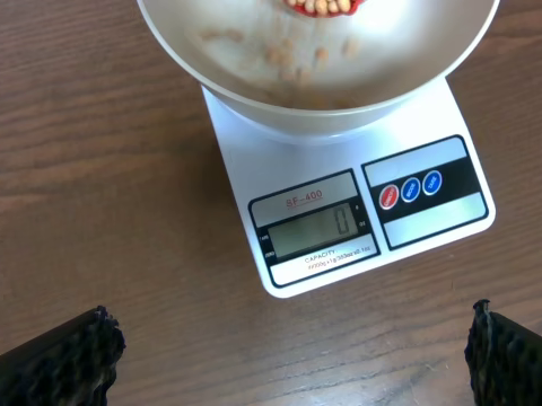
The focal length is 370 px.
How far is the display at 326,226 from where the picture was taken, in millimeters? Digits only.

222

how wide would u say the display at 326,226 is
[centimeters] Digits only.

1.9

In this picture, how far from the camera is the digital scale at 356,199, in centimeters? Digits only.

22.4

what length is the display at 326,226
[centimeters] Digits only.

5.1

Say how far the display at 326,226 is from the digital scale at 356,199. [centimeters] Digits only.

2.4

